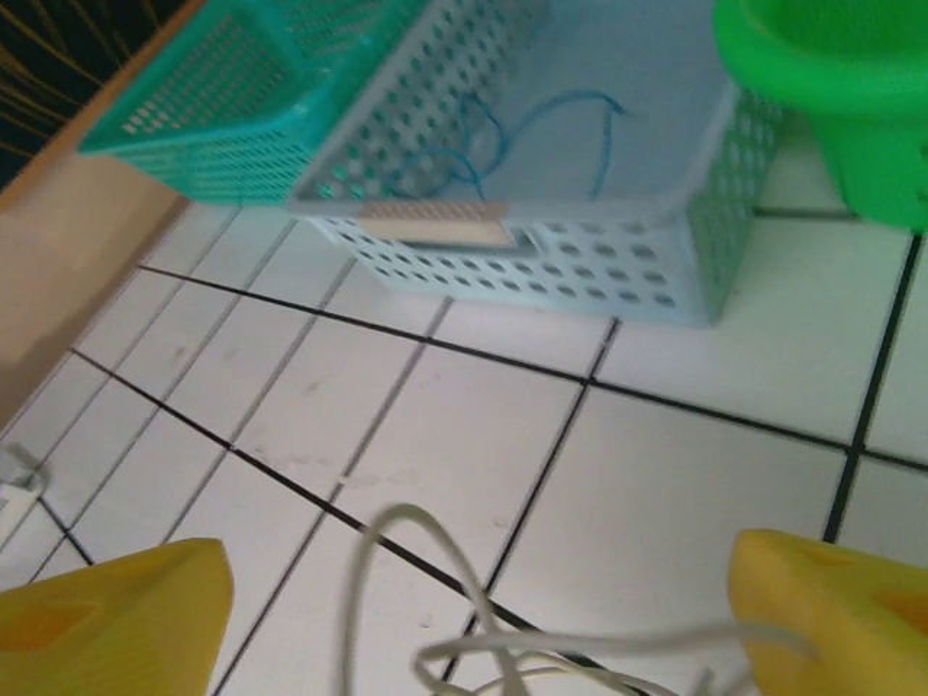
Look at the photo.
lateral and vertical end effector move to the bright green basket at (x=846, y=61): 0.10 m right, 0.07 m up
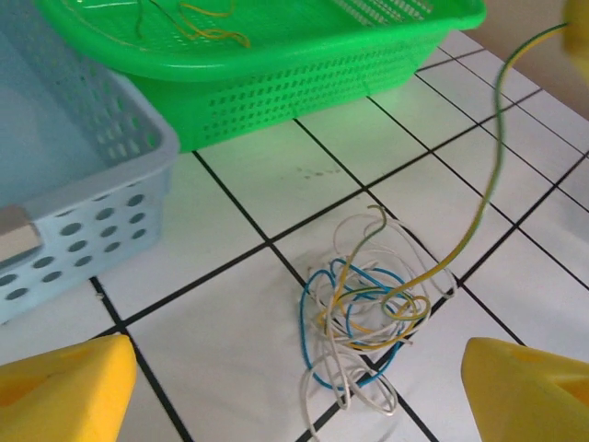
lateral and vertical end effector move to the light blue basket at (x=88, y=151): 0.14 m left, 0.01 m up
